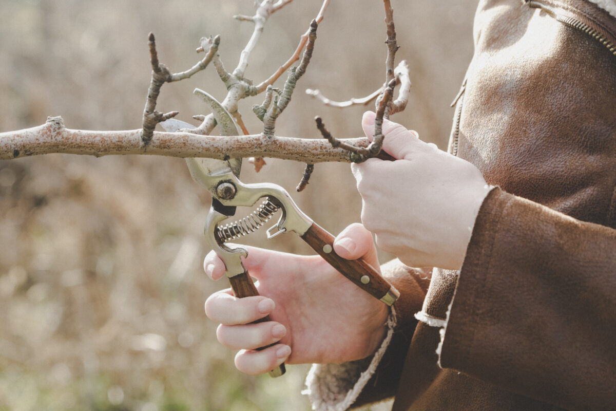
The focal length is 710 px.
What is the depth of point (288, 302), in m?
0.544
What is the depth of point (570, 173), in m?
0.427
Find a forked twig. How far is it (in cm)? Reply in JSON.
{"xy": [163, 78], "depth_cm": 36.7}
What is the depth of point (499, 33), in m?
0.494
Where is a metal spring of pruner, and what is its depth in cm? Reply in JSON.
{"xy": [248, 222], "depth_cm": 46.8}
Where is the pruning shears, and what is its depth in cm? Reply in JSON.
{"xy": [271, 202], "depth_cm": 47.0}
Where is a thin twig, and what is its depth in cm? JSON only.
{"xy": [289, 85], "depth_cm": 40.9}
